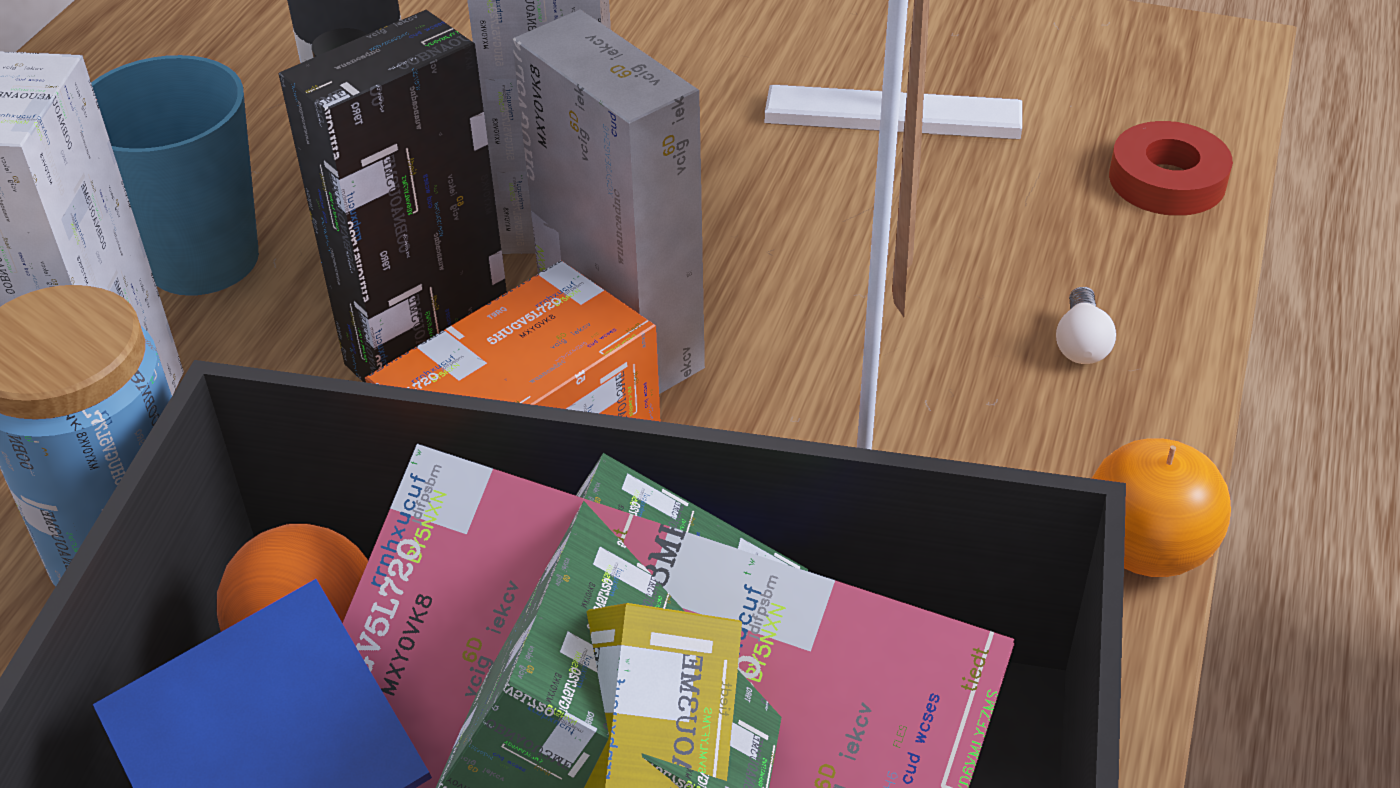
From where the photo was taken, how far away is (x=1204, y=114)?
3.454 feet

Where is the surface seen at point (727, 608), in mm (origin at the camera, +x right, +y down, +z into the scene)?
(10, 80, 618)

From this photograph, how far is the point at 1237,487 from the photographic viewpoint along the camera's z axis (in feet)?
5.47

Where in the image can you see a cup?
(187, 177)

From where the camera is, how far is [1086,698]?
0.64 meters

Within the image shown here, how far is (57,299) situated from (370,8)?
26.5 centimetres

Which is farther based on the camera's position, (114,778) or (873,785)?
(114,778)

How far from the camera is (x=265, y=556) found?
0.67m

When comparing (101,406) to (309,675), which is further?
(101,406)

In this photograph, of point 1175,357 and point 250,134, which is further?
point 250,134

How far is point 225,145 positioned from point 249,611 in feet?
1.04

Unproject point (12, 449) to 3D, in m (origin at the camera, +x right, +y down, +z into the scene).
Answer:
(-0.292, 0.024, 0.704)

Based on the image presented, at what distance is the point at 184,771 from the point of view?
59.7cm

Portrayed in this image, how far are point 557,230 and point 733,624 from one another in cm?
34.2

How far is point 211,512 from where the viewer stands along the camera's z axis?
0.75m

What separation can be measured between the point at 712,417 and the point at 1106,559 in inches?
10.92

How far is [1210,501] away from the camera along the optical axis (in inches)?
29.48

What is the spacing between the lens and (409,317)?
0.85 meters
